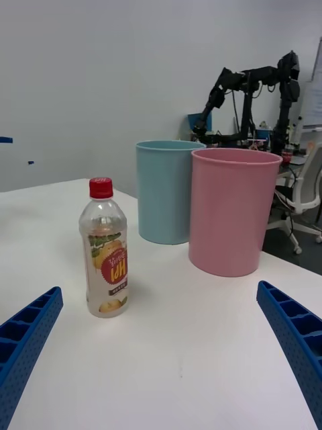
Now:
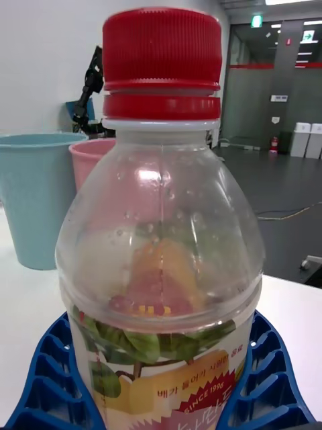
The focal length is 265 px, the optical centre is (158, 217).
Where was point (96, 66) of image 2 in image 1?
[220, 85]
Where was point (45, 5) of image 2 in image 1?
[185, 33]
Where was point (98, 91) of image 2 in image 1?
[218, 106]
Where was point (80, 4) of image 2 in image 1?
[215, 28]
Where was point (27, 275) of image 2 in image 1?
[144, 244]
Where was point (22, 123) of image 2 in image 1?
[150, 131]
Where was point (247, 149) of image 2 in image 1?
out of view
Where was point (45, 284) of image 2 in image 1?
[156, 252]
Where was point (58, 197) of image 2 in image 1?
[177, 189]
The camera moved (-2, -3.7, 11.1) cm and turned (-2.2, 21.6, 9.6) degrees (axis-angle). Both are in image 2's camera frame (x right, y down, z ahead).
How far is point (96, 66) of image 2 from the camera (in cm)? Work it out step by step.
In image 1: (220, 85)
Lens distortion: small
Corrected for the turn = (220, 85) rotated by (2.2, -21.6, -9.6) degrees = (95, 72)
Disparity in y = 72 - 66 = 6 px, too small to triangulate
Depth ~ 98.1 cm
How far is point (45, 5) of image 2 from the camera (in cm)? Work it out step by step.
In image 1: (185, 33)
Lens distortion: too large to triangulate
Depth ~ 163.8 cm
